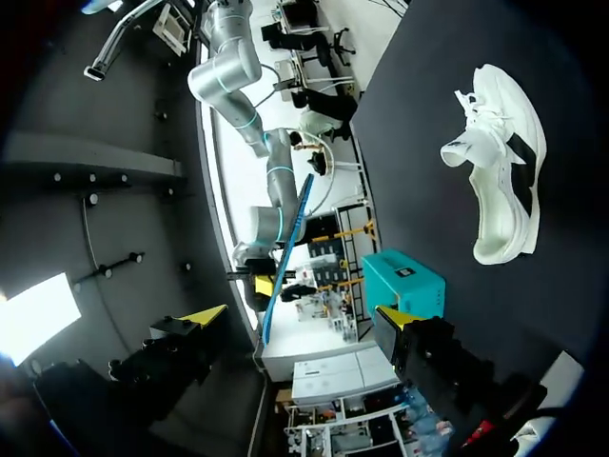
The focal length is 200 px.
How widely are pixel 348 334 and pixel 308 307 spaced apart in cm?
90.5

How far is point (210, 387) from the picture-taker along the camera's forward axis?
2357 millimetres

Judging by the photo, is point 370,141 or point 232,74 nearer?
point 232,74

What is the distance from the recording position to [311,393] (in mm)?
2256

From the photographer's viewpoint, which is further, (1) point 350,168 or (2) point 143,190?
(1) point 350,168

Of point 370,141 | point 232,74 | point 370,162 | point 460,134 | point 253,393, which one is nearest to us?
point 460,134

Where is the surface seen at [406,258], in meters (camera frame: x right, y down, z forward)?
(0.386, 0.092, 0.671)

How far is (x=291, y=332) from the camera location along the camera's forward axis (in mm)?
3714

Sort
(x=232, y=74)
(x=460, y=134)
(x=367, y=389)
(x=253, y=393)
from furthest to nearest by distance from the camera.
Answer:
(x=253, y=393)
(x=367, y=389)
(x=232, y=74)
(x=460, y=134)

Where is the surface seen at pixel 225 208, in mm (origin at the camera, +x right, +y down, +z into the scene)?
(-1298, -434, 3222)

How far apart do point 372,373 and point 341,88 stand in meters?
4.649

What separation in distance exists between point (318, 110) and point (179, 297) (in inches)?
125.50

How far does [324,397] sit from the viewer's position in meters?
2.190

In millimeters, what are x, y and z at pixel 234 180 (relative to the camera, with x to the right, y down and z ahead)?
(-1170, -916, 3242)

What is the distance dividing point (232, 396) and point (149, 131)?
4.704m

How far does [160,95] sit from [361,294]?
539.6cm

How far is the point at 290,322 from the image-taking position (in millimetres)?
3681

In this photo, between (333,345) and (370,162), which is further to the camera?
(333,345)

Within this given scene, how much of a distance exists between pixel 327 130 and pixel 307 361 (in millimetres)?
3600

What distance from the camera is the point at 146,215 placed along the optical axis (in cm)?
220.8

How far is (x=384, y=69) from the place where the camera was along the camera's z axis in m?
0.437

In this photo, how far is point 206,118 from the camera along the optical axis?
283.6 cm

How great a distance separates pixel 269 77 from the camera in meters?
2.922
